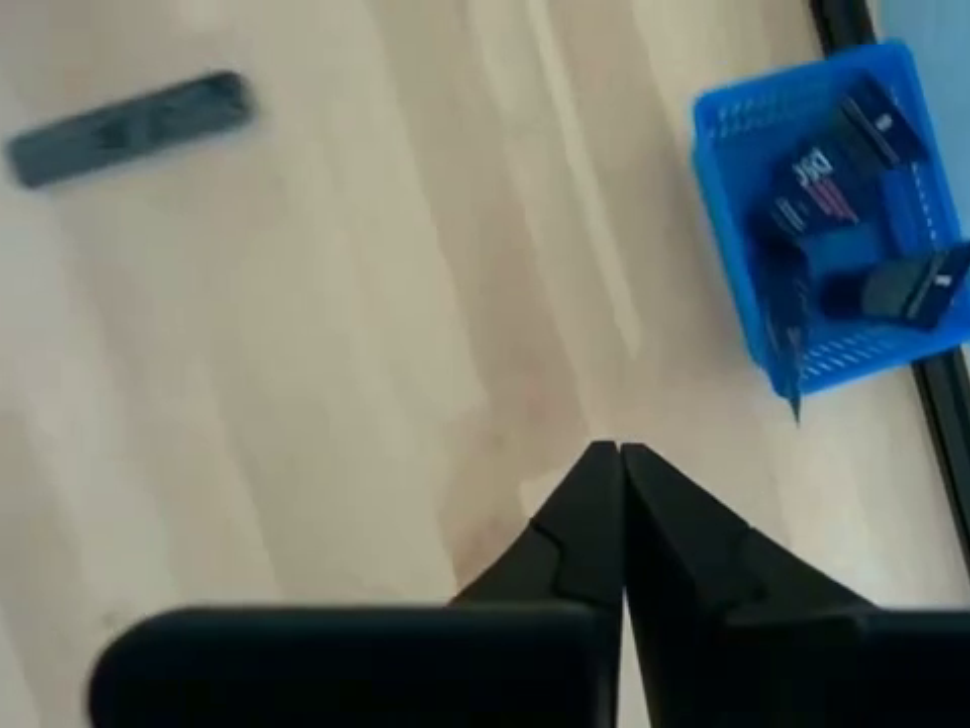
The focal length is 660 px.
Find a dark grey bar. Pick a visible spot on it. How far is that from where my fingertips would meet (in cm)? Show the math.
Where the fingertips would meet: at (624, 474), depth ~ 10.9 cm
Dark grey bar: at (132, 128), depth ~ 34.3 cm
Ahead = object depth - fingertip depth = 34.3 - 10.9 = 23.4 cm
Right of the fingertips ~ -23.7 cm
Down from the fingertips ~ -14.2 cm
Distance = sqrt(ahead**2 + right**2 + down**2) = sqrt(23.4**2 + (-23.7)**2 + (-14.2)**2) = 36.2 cm
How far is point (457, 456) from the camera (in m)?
0.363
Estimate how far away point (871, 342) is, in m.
0.338
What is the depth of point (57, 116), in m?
0.341
